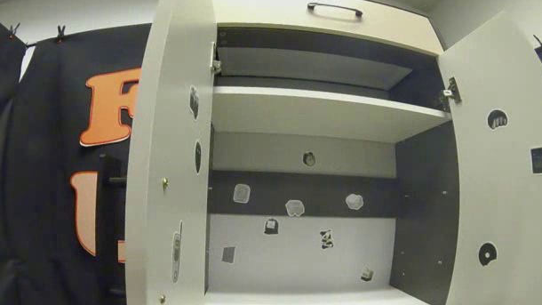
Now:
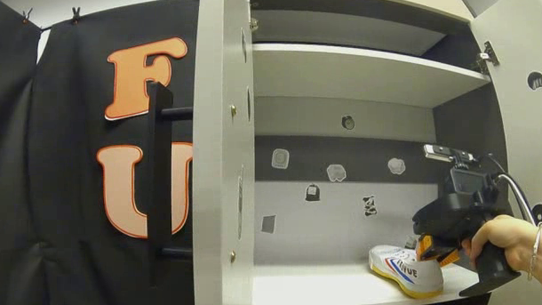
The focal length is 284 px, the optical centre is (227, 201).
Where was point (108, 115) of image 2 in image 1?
[83, 140]
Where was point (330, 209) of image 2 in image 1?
[287, 242]
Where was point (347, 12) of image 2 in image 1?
[315, 50]
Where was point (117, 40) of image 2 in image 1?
[97, 64]
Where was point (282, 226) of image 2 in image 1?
[242, 257]
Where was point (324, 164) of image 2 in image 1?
[284, 199]
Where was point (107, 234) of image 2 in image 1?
[77, 255]
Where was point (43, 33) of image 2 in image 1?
[28, 50]
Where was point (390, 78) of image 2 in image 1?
[350, 117]
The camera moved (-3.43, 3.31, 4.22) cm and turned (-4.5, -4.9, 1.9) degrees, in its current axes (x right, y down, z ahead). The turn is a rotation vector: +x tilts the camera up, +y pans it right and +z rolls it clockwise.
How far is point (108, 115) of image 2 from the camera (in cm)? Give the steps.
In image 1: (83, 140)
Lens distortion: too large to triangulate
Depth by eye ~ 83.1 cm
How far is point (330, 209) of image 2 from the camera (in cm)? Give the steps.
In image 1: (287, 242)
Lens distortion: too large to triangulate
Depth by eye ~ 66.4 cm
